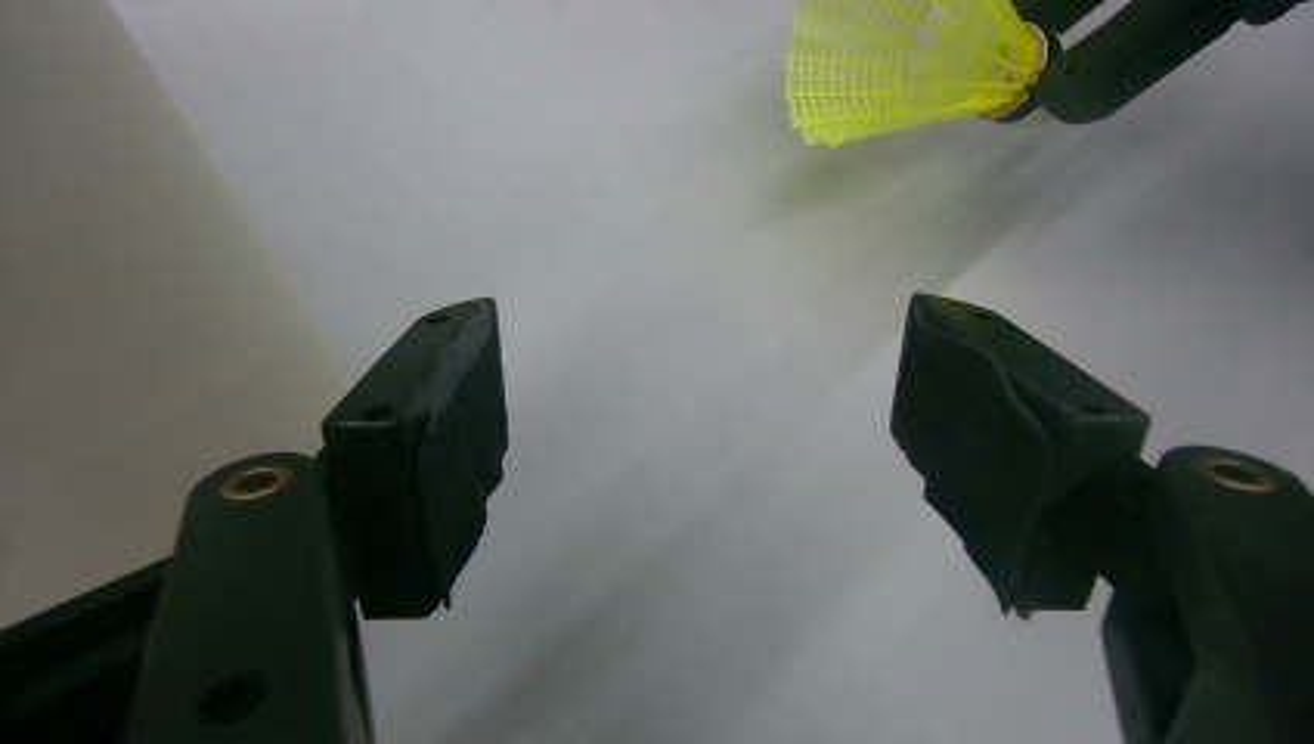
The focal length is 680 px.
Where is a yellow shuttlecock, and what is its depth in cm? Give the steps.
Position in the image: (897, 63)
Edge pixels: (788, 72), (1036, 72)
Size in the image = 1036 - 788 = 248 px
True size ~ 6.8 cm
Distance from the camera = focal length * true size / size in the image = 680 * 6.8 / 248 = 18.6 cm
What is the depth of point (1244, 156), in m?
0.25
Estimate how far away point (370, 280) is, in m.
0.19
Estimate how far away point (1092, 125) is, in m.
0.26
